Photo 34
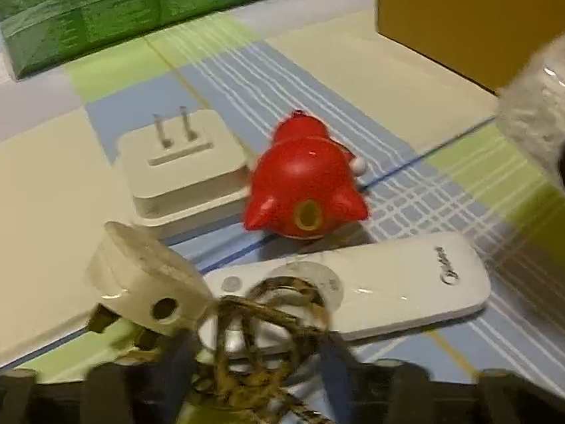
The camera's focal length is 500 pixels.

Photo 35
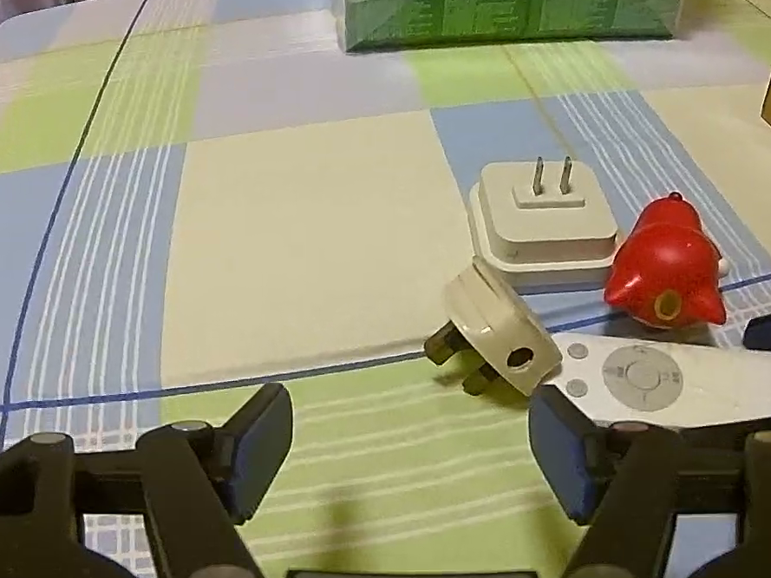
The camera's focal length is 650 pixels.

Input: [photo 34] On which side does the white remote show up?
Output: Right.
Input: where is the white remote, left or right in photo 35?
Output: Right.
